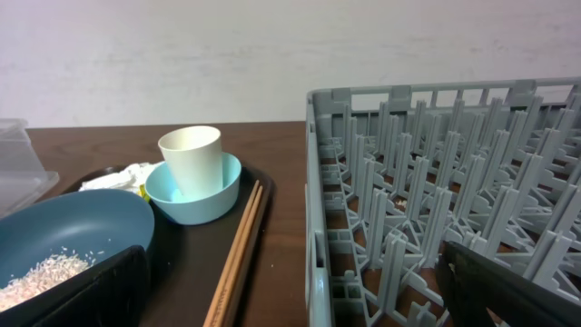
Q: Are my fingertips within 60 cm of the light-blue bowl seen at (x=188, y=213)?
[a] Yes
[b] No
A: [a] Yes
